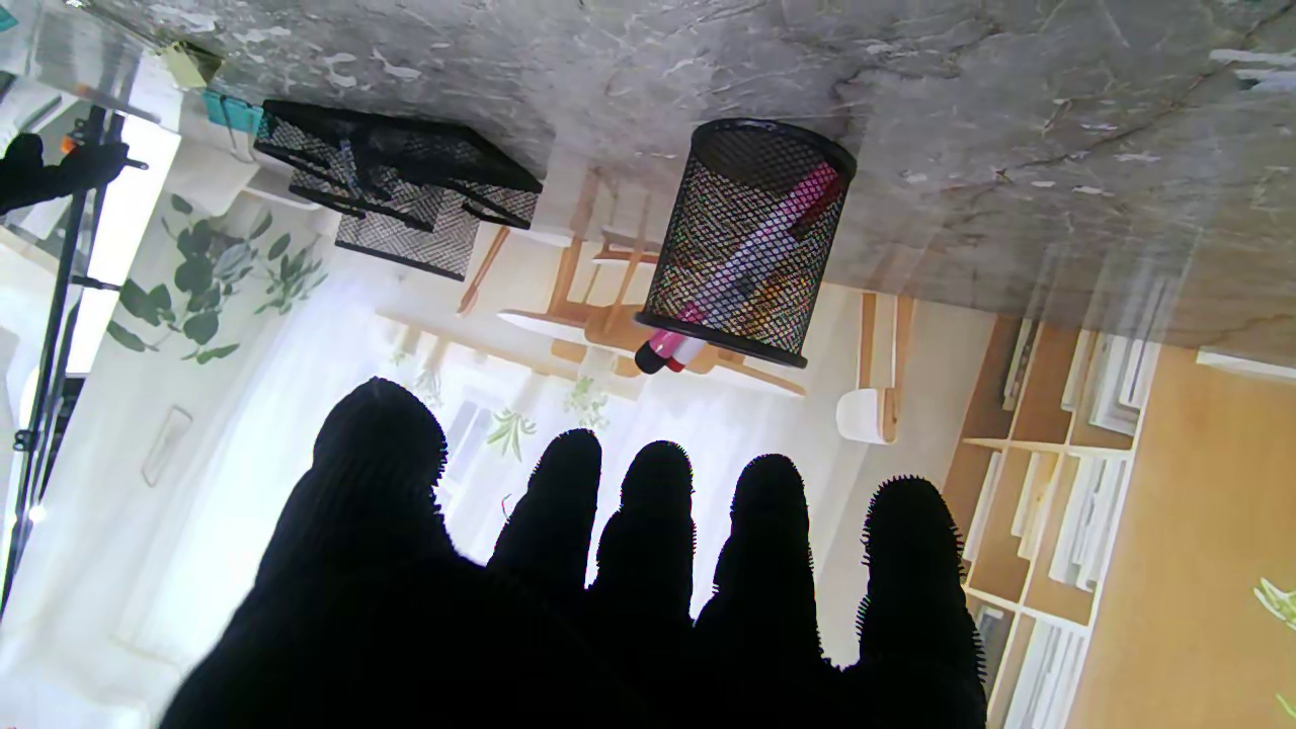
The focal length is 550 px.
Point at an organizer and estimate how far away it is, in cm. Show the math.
Pixel: (766, 173)
Endpoints: (673, 211), (827, 257)
Apparent size = sqrt((827 - 673)^2 + (257 - 211)^2) = 161 px
Physical size ≈ 7.8 cm
Depth = focal length * physical size / apparent size = 550 * 7.8 / 161 = 26.6 cm
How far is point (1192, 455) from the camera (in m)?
0.389
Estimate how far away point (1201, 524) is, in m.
0.376
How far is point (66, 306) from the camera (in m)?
0.950
